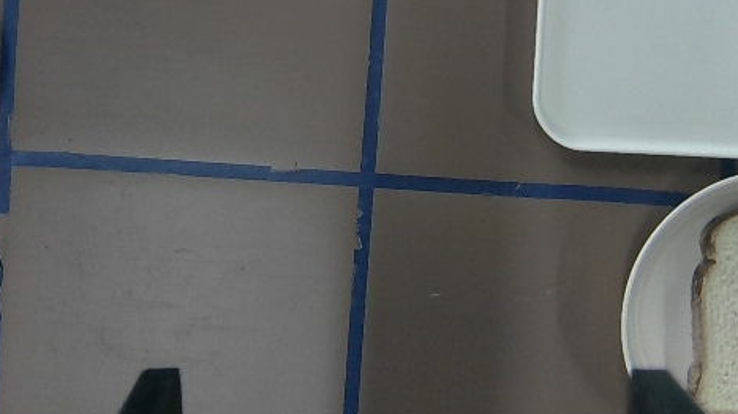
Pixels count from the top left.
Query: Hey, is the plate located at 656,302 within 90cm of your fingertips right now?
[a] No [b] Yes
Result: b
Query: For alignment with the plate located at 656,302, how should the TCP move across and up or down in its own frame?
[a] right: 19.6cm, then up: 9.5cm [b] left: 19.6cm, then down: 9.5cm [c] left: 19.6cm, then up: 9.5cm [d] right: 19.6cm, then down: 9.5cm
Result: d
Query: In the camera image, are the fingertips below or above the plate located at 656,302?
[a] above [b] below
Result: b
